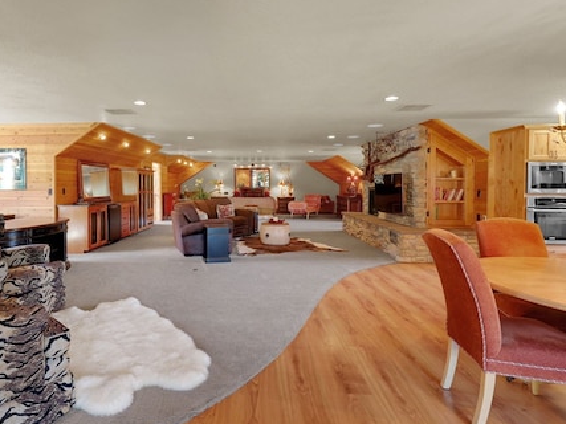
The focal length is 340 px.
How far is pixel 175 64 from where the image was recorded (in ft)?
9.81

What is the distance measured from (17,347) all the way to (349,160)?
12858 millimetres

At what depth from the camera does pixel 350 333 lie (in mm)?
3270

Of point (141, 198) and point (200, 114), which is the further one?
point (141, 198)

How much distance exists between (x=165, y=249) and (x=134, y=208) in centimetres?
262

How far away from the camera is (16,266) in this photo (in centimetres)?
312

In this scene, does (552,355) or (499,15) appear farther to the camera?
(499,15)

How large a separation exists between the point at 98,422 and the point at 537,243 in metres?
3.54

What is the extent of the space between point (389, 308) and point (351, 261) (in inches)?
88.9

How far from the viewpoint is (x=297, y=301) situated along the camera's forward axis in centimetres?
402

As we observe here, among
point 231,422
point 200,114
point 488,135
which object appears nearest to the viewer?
point 231,422

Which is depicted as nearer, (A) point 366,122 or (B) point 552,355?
(B) point 552,355

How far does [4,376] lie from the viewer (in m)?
1.55

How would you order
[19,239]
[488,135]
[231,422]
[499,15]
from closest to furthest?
[231,422]
[499,15]
[19,239]
[488,135]

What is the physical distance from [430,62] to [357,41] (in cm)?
98

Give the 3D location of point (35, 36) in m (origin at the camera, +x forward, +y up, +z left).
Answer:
(2.23, 1.35, 1.90)

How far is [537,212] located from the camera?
5.55 meters

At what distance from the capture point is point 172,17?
2.13 metres

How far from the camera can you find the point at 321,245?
302 inches

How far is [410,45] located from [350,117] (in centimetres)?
304

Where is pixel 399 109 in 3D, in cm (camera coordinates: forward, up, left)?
(536, 156, -169)

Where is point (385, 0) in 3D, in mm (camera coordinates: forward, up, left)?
(2162, 1323, -616)

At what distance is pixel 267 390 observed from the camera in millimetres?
2310
